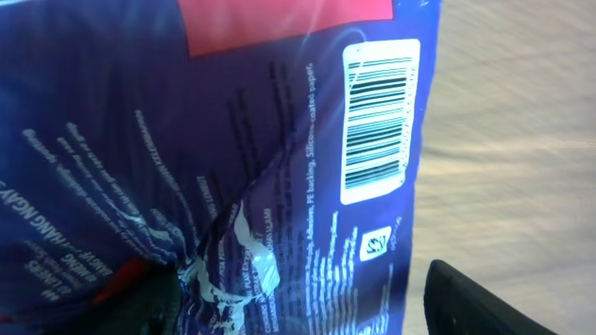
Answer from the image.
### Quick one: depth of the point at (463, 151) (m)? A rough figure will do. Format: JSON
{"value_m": 0.15}

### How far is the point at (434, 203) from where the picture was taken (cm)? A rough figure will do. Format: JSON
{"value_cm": 15}

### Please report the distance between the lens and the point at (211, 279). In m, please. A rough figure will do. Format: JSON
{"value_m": 0.09}

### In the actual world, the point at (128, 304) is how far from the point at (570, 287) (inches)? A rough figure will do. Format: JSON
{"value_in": 10}

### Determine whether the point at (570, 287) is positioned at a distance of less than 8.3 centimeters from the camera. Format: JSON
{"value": false}

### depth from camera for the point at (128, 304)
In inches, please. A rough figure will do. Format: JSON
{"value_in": 3}

